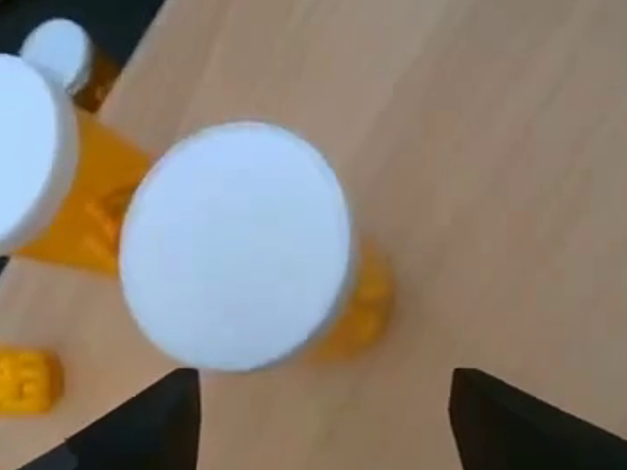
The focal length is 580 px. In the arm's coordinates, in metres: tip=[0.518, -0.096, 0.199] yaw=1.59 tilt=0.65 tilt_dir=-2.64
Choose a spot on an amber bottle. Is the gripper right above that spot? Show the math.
Amber bottle: pixel (238, 243)
Where the gripper would land: (380, 402)
Error right in the picture ≈ -0.012 m
Error up in the picture ≈ 0.025 m
Picture right, in the arm's axes = (cos(yaw), sin(yaw)) = (cos(1.59), sin(1.59)) = (-0.019, 1.000)
Picture up, in the arm's axes = (-sin(yaw), cos(yaw)) = (-1.000, -0.019)
Move = error right · picture right + error up · picture up = -0.012 · (-0.019, 1.000) + 0.025 · (-1.000, -0.019) = (-0.025, -0.012) m
New position = tip + move = (0.518, -0.096) + (-0.025, -0.012) = (0.493, -0.108) m
Distance to move = √((-0.025)² + (-0.012)²) = 0.028 m
Lined up (within 0.02 m)? 0.028 ≥ 0.02, so no
